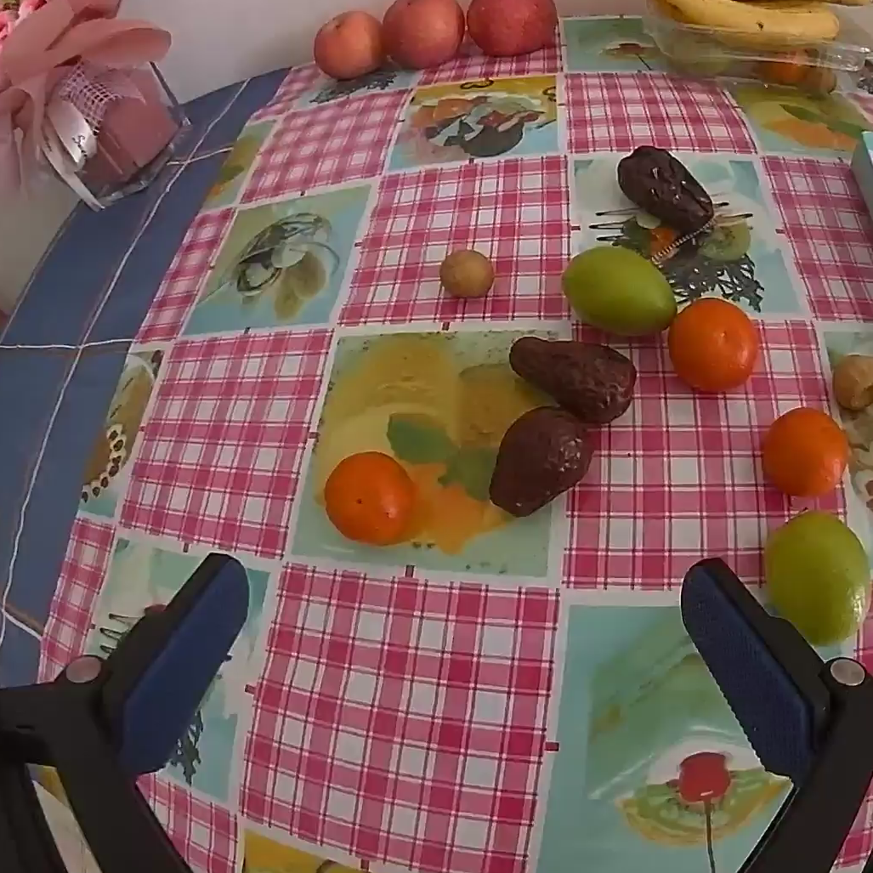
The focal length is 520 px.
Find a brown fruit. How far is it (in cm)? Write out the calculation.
Location: (590, 379)
Edges: (555, 399), (593, 343)
Apparent span = sqrt((593 - 555)^2 + (399 - 343)^2) = 68 px
True span: about 2.7 cm
Depth = focal length * true span / apparent span = 520 * 2.7 / 68 = 20.6 cm
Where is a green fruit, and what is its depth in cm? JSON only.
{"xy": [619, 291], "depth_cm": 20.6}
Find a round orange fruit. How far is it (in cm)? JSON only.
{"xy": [713, 337], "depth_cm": 18.5}
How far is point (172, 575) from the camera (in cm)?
22.5
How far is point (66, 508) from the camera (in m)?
0.263
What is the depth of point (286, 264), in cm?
30.7
